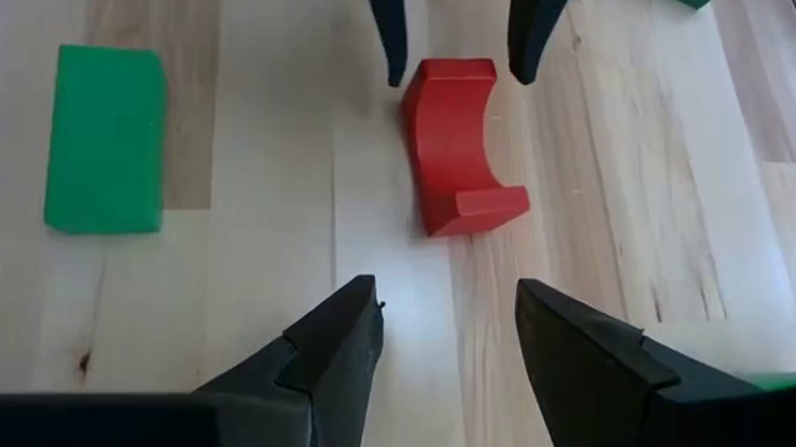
| the red block located at (x=470, y=205) forward separation from the gripper tips along the approach axis | 0.05 m |
| fingers to the green block located at (x=111, y=88) forward along the tool axis | 0.06 m |
| the red block located at (x=470, y=205) in-plane end effector correction | right: 0.01 m and up: 0.00 m |
| the green block located at (x=111, y=88) lateral side vs the fingertips | left |
